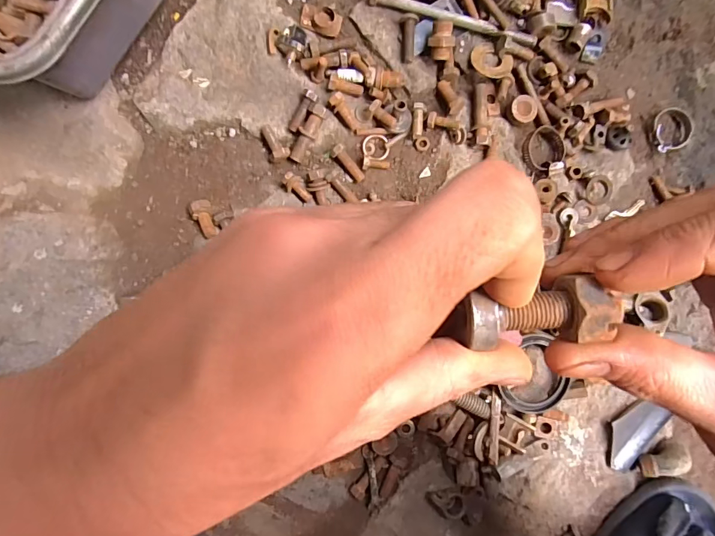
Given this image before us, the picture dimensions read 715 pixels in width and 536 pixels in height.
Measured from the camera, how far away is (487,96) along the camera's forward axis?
0.412 metres

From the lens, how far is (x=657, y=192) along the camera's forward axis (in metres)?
0.416

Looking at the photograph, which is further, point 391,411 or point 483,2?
point 483,2

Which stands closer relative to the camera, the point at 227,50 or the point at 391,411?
the point at 391,411

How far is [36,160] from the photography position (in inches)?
15.38

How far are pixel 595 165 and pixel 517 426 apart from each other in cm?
25.7

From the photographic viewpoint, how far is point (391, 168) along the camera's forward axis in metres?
0.410

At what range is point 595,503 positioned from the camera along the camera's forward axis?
1.400 ft

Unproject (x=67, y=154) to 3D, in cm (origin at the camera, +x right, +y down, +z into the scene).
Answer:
(-25.6, -10.0, 39.0)

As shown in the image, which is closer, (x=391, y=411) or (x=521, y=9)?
(x=391, y=411)

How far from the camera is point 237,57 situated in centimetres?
39.0

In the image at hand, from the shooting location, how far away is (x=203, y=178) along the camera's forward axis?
0.404m

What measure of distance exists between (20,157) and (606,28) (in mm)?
547

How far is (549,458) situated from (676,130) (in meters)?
0.338

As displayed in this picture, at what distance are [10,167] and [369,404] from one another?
1.428ft

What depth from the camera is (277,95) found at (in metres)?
0.396

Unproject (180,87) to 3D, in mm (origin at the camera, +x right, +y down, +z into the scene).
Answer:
(-155, -158, 387)

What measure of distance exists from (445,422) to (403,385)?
1.072 feet

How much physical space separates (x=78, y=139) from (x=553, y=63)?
43.2cm

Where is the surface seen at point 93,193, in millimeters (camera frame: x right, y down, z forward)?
(-235, -66, 393)

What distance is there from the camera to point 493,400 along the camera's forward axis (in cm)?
40.2
